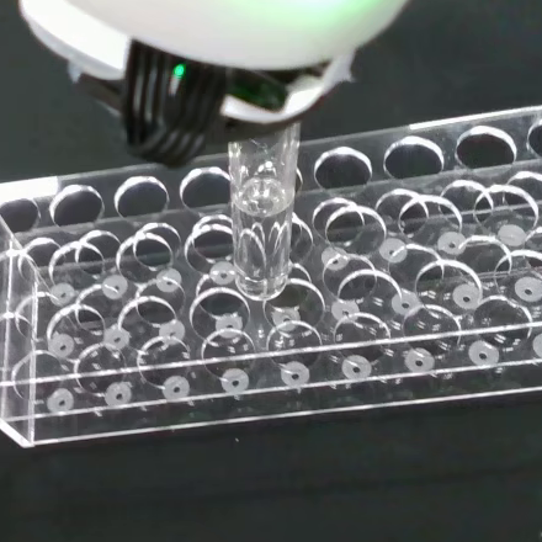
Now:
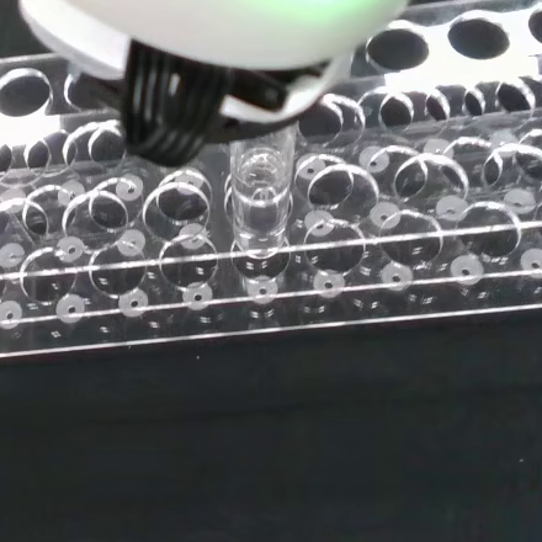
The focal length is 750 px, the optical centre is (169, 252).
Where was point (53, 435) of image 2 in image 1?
[106, 516]
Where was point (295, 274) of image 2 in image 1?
[324, 360]
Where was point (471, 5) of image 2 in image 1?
[476, 122]
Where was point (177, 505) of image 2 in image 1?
out of view
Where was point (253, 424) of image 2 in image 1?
[291, 504]
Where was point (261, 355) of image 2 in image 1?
[296, 437]
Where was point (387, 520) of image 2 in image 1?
out of view
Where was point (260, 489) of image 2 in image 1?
out of view
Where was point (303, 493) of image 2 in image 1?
out of view
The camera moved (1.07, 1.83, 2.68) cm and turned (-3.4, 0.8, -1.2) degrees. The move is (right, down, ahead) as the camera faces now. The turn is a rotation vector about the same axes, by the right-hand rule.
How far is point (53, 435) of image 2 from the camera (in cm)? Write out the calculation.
In image 1: (106, 516)
Lens distortion: small
Without the rotation = (106, 516) rotated by (3.4, -0.8, 1.2) degrees = (92, 466)
Disparity in x = 92 - 53 = 39 px
Pixels from centre = 92 - 169 = -77 px
Depth = (focal length * move right - pixels from centre * move ahead) / disparity = (750 * 1.07 - (-77) * 2.68) / 39 = (802.5 - (-206.36)) / 39 = 1008.86 / 39 = 25.9 cm
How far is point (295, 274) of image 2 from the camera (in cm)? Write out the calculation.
In image 1: (324, 360)
Lens distortion: small
Without the rotation = (324, 360) rotated by (3.4, -0.8, 1.2) degrees = (310, 318)
Disparity in y = 318 - 274 = 44 px
Pixels from centre = 318 - 252 = 66 px
Depth = (focal length * move down - pixels from centre * move ahead) / disparity = (750 * 1.83 - 66 * 2.68) / 44 = (1372.5 - 176.88) / 44 = 1195.62 / 44 = 27.2 cm
